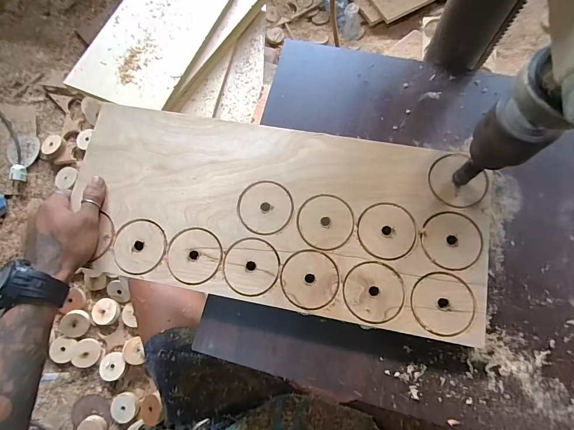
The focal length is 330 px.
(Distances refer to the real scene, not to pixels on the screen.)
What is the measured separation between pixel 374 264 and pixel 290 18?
966mm

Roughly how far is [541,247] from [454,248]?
10.9cm

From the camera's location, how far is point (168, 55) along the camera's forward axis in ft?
2.402

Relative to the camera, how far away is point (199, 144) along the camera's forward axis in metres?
0.417

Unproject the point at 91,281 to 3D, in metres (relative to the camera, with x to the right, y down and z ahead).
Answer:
(-0.505, 0.172, 0.842)

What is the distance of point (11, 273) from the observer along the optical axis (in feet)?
1.061

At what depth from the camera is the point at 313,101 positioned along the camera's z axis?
0.450 metres

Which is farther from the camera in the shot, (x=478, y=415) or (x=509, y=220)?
(x=509, y=220)

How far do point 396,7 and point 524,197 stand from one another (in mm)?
836

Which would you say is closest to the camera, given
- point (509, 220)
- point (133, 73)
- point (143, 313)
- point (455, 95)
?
point (509, 220)

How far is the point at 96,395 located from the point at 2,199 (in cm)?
61.7

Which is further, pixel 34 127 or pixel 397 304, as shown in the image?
pixel 34 127

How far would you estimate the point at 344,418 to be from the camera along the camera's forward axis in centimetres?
43.3

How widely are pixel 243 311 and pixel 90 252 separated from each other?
192 mm

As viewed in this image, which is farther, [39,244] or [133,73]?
[133,73]

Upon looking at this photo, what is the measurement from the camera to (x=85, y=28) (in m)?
1.050

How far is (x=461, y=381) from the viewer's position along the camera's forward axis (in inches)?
13.83

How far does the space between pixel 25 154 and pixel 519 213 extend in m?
1.184

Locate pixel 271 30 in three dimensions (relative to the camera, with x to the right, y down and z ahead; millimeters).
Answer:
(-50, -581, 1033)

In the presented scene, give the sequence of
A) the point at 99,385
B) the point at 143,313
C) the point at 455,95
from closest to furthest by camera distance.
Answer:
1. the point at 455,95
2. the point at 143,313
3. the point at 99,385

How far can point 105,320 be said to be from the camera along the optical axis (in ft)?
2.733

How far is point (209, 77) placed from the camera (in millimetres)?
775

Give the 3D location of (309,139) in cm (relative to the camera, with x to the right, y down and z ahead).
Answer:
(2.7, -9.5, 41.1)
